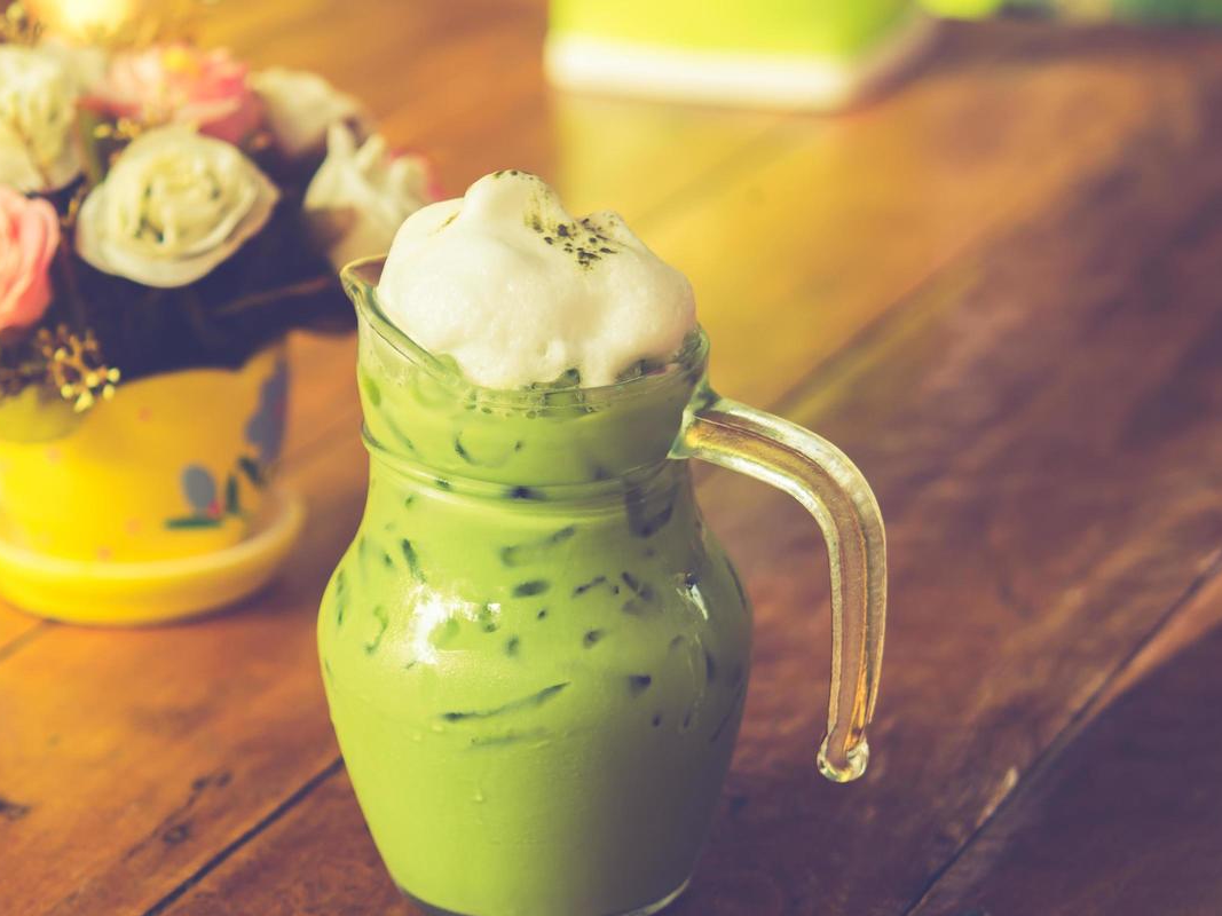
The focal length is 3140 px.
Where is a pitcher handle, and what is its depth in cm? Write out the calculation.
Pixel: (845, 553)
Edge pixels: (761, 410), (866, 766)
Apparent size = sqrt((866 - 761)^2 + (766 - 410)^2) = 371 px
True size ≈ 8.5 cm
Distance from the camera = focal length * true size / apparent size = 3140 * 8.5 / 371 = 71.9 cm
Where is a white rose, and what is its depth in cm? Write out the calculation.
Pixel: (173, 208)
Edge pixels: (78, 246), (265, 175)
Apparent size = sqrt((265 - 78)^2 + (246 - 175)^2) = 200 px
True size ≈ 5.3 cm
Distance from the camera = focal length * true size / apparent size = 3140 * 5.3 / 200 = 83.2 cm
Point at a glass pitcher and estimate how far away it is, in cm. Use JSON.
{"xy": [562, 632], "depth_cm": 71.7}
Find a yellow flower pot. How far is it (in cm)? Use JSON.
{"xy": [142, 500], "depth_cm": 89.2}
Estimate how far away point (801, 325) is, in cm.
109.6
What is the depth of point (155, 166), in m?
0.840
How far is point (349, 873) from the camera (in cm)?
78.5
